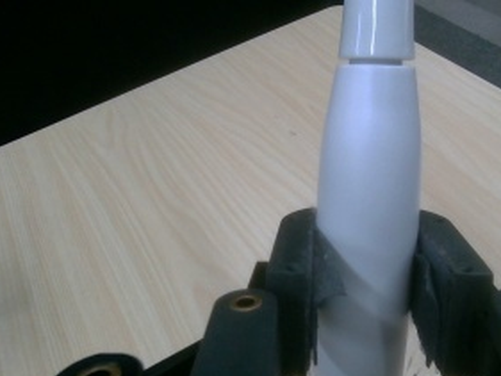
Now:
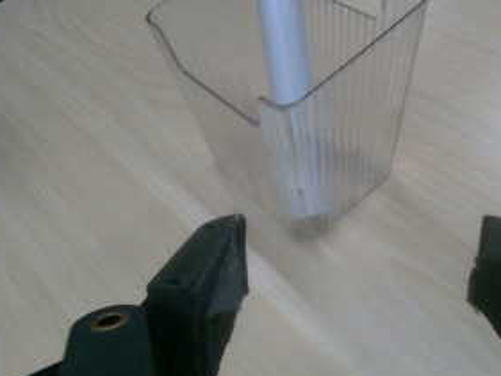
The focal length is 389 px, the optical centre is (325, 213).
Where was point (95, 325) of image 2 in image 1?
on the gripper
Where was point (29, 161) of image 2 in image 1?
[63, 359]
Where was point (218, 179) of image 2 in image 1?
out of view
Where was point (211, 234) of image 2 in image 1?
on the gripper
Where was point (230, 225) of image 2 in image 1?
on the gripper
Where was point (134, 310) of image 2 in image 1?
on the gripper
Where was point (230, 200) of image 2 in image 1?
out of view
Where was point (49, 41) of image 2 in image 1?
[112, 176]
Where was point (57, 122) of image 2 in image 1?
[101, 302]
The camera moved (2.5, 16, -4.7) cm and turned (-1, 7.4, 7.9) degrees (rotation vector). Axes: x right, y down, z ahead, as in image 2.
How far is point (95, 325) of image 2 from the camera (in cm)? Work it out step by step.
Same point in image 1: it moves with the camera, so can't triangulate
Estimated depth: about 6.3 cm
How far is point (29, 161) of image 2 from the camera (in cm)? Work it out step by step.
Same point in image 1: (63, 359)
Lens distortion: small
Corrected for the turn = (63, 359) rotated by (1, -7.4, -7.9) degrees = (11, 407)
Disparity in y = 407 - 161 = 246 px
Pixels from centre = 407 - 213 = 194 px
Depth = (focal length * move down - pixels from centre * move ahead) / disparity = (389 * 16 - 194 * (-4.7)) / 246 = (6224 - (-911.8)) / 246 = 7135.8 / 246 = 29.0 cm
